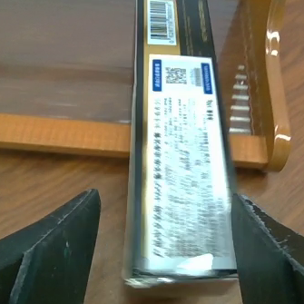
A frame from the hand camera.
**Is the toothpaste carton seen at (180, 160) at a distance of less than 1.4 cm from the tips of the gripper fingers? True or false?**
false

